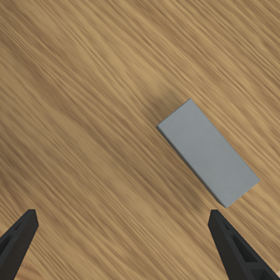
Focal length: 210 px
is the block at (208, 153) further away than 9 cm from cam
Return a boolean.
True
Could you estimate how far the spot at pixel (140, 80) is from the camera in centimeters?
15
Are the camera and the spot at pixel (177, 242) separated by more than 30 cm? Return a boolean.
False
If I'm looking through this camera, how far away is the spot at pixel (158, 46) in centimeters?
15
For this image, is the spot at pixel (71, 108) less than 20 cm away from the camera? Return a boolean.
True
